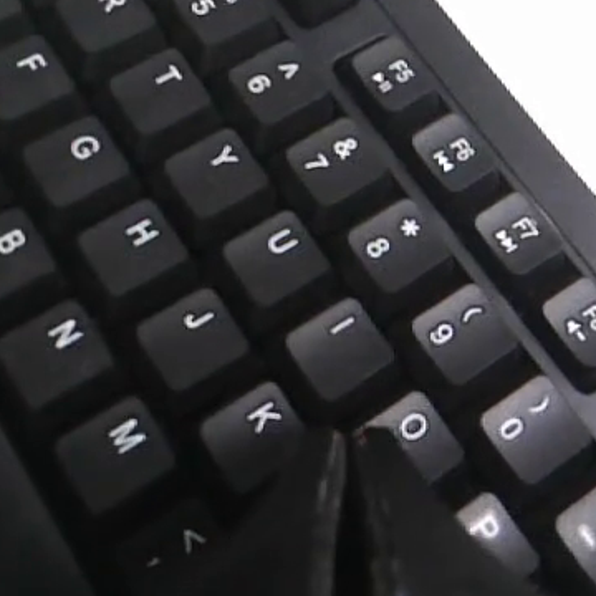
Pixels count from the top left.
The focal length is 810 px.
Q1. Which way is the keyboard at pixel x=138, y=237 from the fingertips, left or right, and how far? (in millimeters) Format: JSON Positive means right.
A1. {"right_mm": -34}

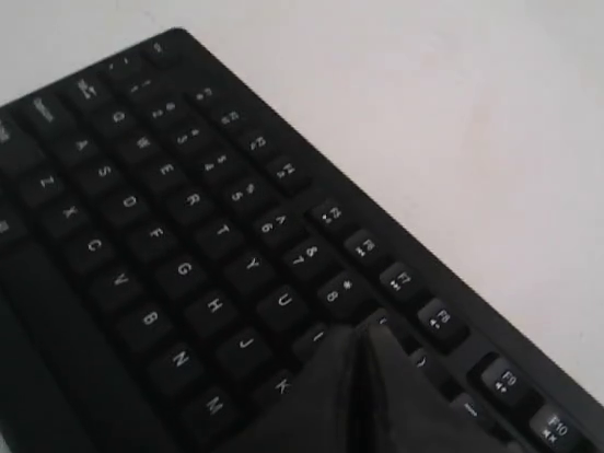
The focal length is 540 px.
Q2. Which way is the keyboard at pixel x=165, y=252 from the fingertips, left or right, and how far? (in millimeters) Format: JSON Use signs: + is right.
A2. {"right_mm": -67}

